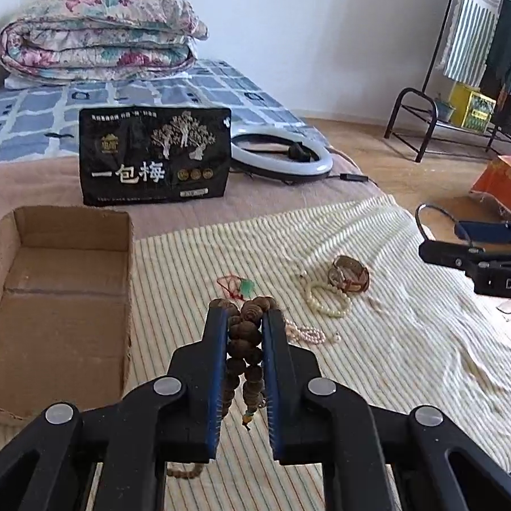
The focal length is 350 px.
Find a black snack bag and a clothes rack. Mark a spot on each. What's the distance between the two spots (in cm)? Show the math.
Black snack bag: at (154, 162), depth ≈ 51.0 cm
Clothes rack: at (490, 60), depth ≈ 167.6 cm
Gap in the image plane ≈ 205.0 cm
Depth gap = 167.6 − 51.0 = 116.6 cm
Straight-line distance = √(gap in the image plane² + depth gap²) = √(205.0² + 116.6²) = 235.8 cm
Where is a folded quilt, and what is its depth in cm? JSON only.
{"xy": [99, 37], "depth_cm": 97.3}
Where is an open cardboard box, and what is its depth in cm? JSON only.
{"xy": [59, 304], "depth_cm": 34.7}
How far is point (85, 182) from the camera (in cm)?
47.8
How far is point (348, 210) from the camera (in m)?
0.610
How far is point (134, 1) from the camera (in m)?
0.938
